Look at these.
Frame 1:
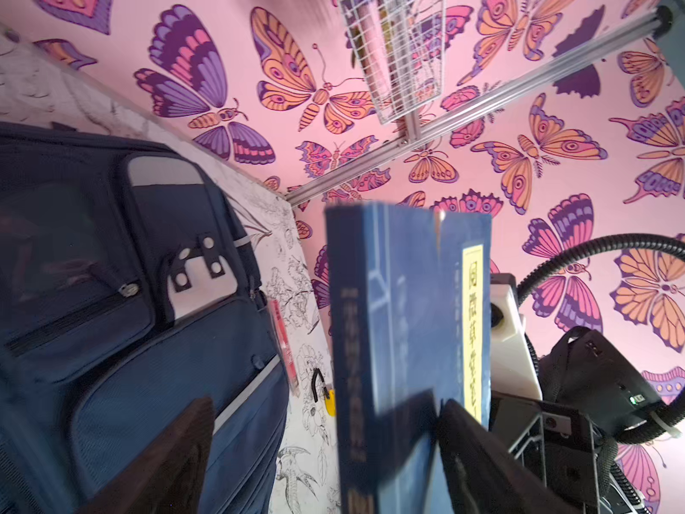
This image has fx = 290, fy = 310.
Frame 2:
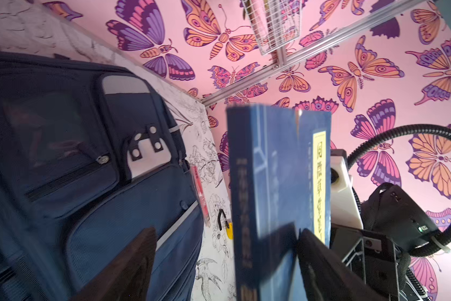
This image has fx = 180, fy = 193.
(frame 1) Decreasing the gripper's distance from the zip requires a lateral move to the left.
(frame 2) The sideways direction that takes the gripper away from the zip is right.
